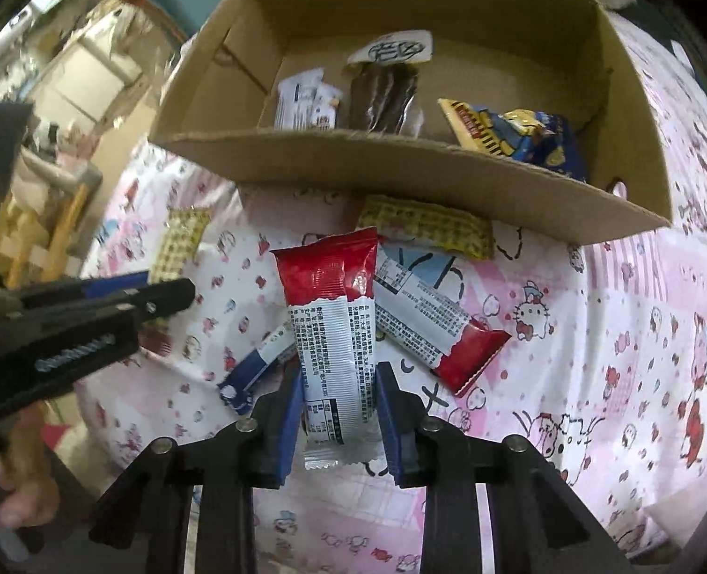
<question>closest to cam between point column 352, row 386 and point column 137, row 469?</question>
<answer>Point column 137, row 469</answer>
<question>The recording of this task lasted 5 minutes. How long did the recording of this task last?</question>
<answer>The recording lasted 5 minutes.</answer>
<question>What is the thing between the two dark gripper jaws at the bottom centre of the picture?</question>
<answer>A red and white wrapped packet</answer>
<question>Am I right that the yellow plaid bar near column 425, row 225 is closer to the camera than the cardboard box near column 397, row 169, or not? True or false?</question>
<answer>False</answer>
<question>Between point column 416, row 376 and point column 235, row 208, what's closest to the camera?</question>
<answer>Point column 416, row 376</answer>
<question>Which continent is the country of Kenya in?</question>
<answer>Africa</answer>
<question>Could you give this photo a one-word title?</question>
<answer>Snacks</answer>
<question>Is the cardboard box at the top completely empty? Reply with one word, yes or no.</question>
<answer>No</answer>
